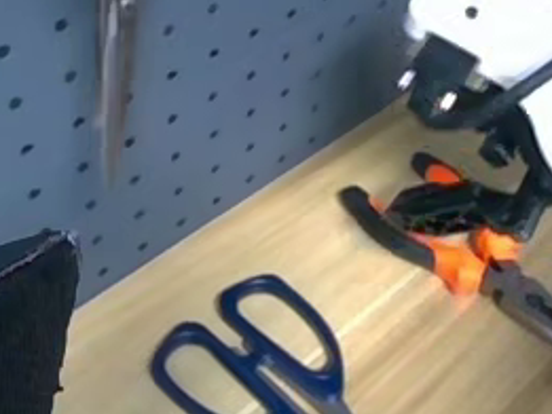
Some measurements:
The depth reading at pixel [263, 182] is 50 cm.
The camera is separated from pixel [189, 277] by 42 cm.
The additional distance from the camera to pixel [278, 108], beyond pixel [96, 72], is 11 cm.
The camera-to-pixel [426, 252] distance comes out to 43 cm.
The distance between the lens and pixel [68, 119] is 36 cm.
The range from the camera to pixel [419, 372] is 39 cm.
